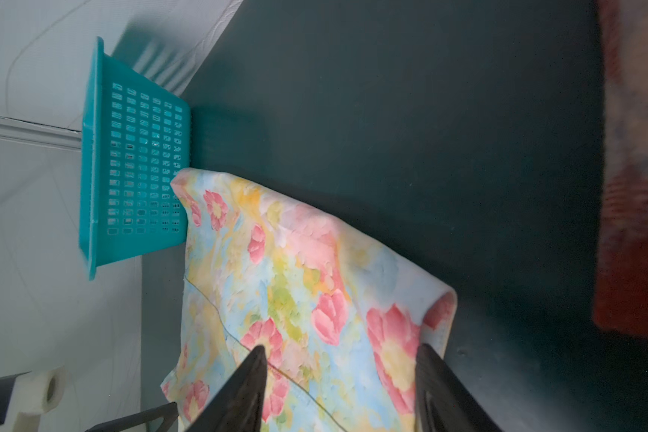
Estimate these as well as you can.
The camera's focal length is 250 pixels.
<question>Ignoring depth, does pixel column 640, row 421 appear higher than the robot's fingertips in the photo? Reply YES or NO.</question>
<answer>NO.</answer>
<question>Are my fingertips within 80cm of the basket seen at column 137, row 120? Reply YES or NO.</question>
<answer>YES.</answer>
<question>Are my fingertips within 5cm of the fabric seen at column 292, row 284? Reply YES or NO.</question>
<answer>NO.</answer>
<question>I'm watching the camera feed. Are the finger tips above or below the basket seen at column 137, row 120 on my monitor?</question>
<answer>Below.</answer>
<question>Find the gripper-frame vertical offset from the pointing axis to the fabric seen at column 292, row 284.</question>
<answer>4.2cm down.</answer>
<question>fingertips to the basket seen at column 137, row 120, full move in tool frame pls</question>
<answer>24.5cm left, 4.7cm up, 27.2cm forward.</answer>
